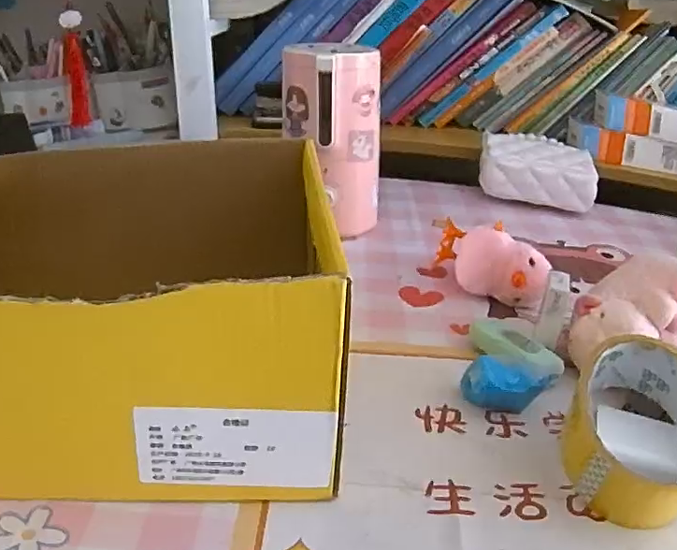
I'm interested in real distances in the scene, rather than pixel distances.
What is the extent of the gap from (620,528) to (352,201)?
1.189 ft

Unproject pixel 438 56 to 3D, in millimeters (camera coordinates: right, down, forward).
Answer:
(124, -264, 809)

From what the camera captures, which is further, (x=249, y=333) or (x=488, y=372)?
(x=488, y=372)

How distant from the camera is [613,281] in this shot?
43.5 cm

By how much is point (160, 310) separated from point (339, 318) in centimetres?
7.0

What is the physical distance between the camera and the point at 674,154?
776mm

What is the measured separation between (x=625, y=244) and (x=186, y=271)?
43.0 centimetres

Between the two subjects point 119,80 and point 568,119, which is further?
point 119,80

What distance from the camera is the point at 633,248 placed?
65.6 centimetres

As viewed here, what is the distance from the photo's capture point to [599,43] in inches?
30.93

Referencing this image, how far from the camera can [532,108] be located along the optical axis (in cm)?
82.2

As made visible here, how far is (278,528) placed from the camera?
0.301m

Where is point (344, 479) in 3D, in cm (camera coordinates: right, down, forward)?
(0.4, 10.0, 33.5)

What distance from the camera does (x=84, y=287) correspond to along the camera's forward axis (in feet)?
1.602

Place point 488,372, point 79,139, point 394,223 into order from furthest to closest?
point 79,139 → point 394,223 → point 488,372

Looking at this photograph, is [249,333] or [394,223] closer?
[249,333]

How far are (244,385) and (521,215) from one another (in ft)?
1.597

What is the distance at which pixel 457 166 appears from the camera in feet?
2.611

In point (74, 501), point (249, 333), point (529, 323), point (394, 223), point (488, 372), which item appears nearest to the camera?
point (249, 333)

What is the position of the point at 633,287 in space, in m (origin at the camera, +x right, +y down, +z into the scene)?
(0.190, 0.000, 0.424)

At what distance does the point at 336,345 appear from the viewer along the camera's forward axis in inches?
11.10

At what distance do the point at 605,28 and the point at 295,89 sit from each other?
449mm

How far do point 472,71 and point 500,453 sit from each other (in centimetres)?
57.0
